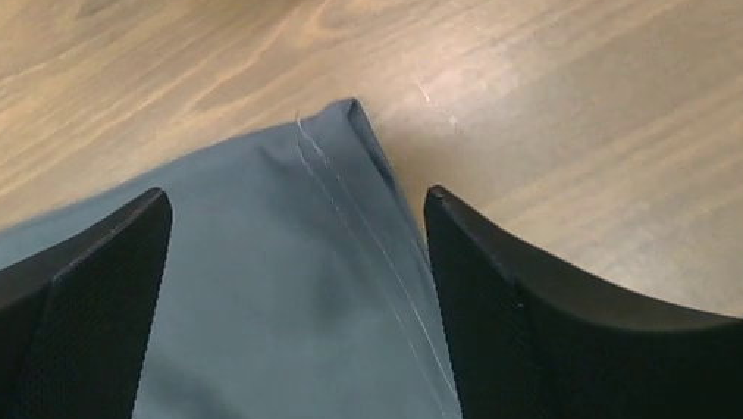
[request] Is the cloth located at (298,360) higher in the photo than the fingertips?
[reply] No.
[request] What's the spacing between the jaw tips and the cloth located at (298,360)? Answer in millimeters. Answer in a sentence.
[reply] The distance separating the cloth located at (298,360) from the fingertips is 93 millimetres.
